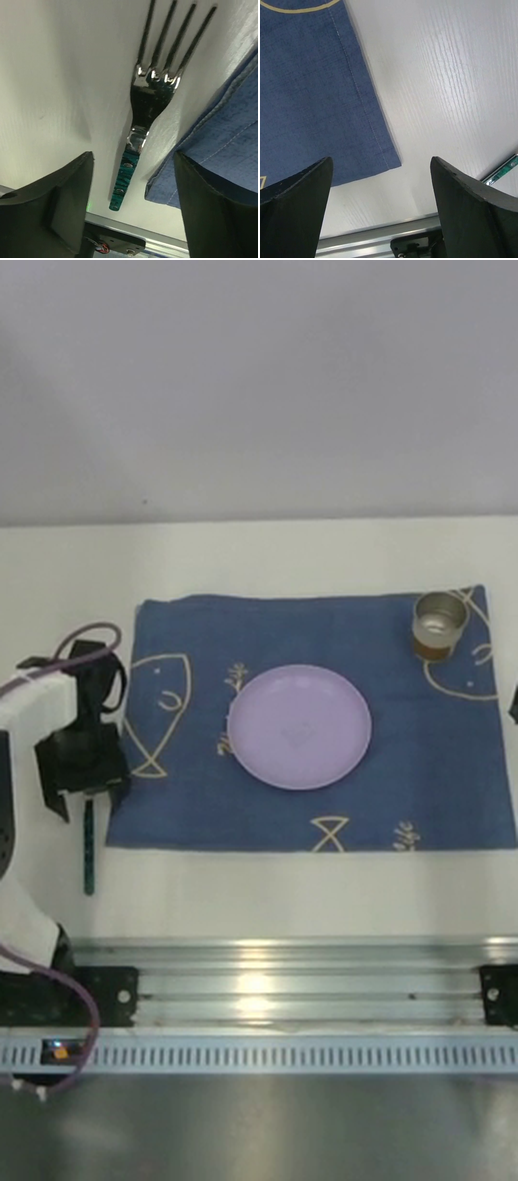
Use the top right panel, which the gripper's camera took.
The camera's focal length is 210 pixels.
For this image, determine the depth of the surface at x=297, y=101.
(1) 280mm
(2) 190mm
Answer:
(1) 280mm
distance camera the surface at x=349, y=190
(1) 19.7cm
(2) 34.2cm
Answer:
(2) 34.2cm
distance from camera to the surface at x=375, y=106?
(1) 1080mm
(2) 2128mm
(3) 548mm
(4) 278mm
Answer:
(4) 278mm
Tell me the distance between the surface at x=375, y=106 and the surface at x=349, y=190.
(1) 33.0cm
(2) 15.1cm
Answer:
(2) 15.1cm
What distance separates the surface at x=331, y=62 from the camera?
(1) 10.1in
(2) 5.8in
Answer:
(1) 10.1in
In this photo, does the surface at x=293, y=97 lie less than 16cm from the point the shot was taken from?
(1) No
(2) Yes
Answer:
(1) No
